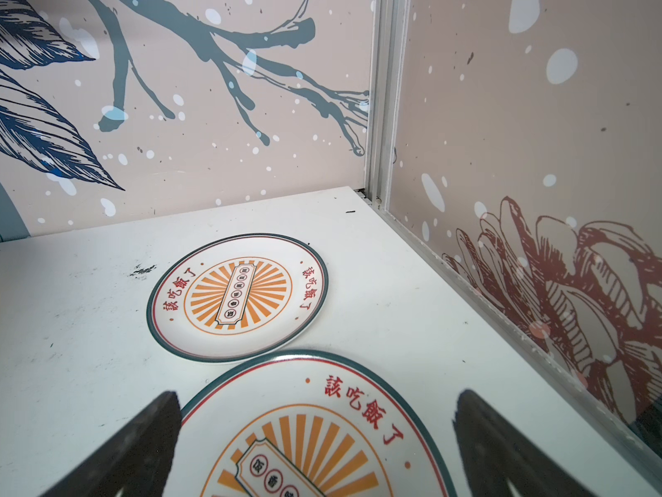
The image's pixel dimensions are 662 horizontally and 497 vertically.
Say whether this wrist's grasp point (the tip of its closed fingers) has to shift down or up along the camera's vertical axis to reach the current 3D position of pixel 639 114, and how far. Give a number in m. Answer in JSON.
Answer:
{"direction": "up", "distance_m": 0.132}

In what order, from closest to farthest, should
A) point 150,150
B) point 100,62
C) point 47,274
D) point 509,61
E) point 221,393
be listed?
point 221,393 < point 509,61 < point 47,274 < point 100,62 < point 150,150

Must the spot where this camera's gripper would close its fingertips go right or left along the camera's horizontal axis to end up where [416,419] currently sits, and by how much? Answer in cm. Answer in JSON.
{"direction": "right", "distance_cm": 6.1}

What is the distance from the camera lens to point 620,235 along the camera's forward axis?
0.218m

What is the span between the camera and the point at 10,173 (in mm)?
361

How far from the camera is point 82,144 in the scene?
1.236 feet

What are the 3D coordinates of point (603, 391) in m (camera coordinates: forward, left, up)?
(0.255, -0.236, -0.116)

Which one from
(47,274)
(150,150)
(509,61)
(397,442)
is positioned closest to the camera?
(397,442)

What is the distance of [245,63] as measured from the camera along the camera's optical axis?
1.303ft

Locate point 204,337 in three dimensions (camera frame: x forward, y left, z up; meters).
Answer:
(0.256, 0.119, -0.078)

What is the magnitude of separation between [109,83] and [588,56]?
0.513m

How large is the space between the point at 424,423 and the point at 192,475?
15.6cm

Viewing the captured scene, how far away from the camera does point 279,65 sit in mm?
412

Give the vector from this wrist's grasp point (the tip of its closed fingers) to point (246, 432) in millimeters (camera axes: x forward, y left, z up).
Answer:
(99, 53, -71)

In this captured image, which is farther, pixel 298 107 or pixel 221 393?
pixel 298 107

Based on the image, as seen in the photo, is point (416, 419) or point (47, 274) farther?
point (47, 274)

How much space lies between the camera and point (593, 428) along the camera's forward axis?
20.0cm

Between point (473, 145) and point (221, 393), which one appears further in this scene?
point (473, 145)

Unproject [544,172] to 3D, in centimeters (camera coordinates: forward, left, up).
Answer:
(25.8, -19.0, 6.3)

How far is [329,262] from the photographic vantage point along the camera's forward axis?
1.132 feet

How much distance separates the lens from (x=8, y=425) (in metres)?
0.191

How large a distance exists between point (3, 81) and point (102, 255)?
22.9cm

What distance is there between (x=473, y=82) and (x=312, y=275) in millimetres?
264

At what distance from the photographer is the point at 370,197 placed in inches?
21.71

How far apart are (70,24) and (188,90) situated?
0.447 ft

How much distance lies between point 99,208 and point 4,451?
13.14 inches

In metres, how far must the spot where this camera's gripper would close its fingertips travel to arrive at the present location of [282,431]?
0.124
